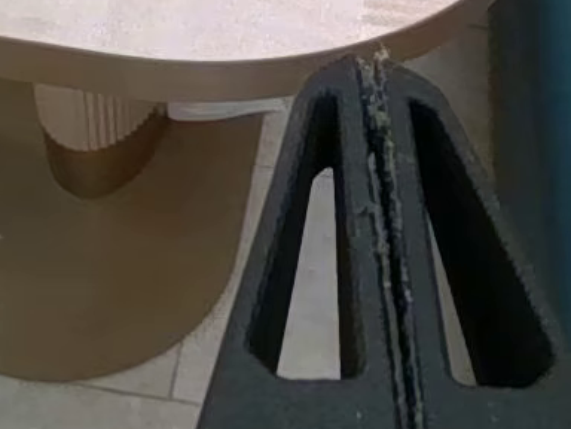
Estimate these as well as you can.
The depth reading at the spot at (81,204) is 44.6 inches.
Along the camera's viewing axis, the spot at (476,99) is 47.2 inches out.
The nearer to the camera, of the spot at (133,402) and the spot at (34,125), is the spot at (133,402).
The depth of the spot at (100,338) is 40.9 inches.
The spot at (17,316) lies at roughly 41.2 inches from the camera.
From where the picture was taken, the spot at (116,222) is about 44.3 inches away.
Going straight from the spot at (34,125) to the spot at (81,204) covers 5.4 inches.
